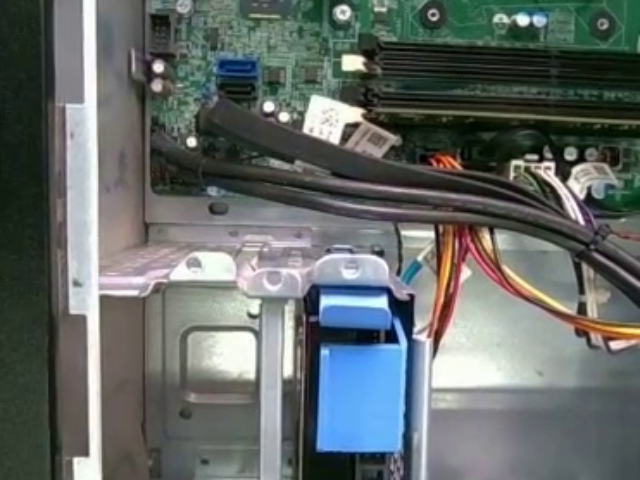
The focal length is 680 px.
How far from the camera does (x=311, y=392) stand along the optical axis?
0.163 meters

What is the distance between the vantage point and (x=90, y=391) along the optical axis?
0.149m

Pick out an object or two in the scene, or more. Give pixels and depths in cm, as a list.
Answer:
- disk [357,375]: 16.0 cm
- bare silver sheet-metal drive cage [206,365]: 31.5 cm

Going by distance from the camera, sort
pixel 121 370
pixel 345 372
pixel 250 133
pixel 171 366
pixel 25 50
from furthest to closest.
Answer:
pixel 171 366
pixel 121 370
pixel 250 133
pixel 345 372
pixel 25 50

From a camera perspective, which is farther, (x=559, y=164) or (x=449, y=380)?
(x=449, y=380)

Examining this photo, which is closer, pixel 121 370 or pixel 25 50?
pixel 25 50

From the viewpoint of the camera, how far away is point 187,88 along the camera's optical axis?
292 millimetres

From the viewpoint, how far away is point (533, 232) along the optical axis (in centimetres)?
24.0

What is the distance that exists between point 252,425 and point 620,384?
17.9cm

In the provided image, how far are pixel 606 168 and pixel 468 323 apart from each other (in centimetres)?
9.4

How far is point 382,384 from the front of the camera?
161mm

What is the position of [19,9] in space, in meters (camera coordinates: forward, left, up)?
(0.137, 0.059, 0.045)

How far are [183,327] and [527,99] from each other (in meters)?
0.181

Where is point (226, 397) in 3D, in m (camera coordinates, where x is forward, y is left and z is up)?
(0.315, 0.043, -0.073)

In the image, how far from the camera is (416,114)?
276mm

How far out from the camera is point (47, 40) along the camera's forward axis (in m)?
0.140

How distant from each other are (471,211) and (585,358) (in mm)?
135

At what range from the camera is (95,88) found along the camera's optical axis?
147mm
